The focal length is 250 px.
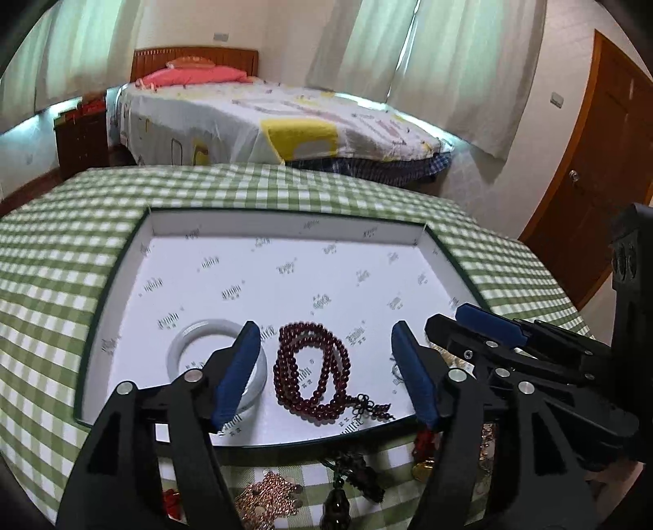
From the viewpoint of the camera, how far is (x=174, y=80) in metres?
1.194

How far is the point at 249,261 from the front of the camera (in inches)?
9.13

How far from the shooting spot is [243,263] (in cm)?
22.8

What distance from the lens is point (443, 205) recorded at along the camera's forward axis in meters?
0.546

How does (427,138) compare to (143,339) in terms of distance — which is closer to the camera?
(143,339)

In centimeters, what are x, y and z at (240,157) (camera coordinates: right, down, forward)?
(-17.1, -21.0, 45.1)

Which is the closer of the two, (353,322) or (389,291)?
(353,322)

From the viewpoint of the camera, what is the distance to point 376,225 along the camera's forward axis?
291 mm

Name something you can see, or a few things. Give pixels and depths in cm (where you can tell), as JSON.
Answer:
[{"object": "shallow white paper-lined tray", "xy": [285, 222], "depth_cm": 26.0}, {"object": "dark red bead necklace", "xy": [312, 374]}]

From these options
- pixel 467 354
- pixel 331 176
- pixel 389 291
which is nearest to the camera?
pixel 467 354

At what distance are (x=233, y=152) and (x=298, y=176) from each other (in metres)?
0.160

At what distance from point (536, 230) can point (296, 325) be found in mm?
1794

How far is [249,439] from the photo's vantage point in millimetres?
119

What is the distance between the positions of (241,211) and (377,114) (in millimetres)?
1270

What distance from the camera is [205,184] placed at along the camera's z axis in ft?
1.076

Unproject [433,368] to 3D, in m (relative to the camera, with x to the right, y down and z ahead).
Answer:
(0.039, 0.038, 0.080)

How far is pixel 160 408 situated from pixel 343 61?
83.34 inches

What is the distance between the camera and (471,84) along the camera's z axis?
105.6 centimetres
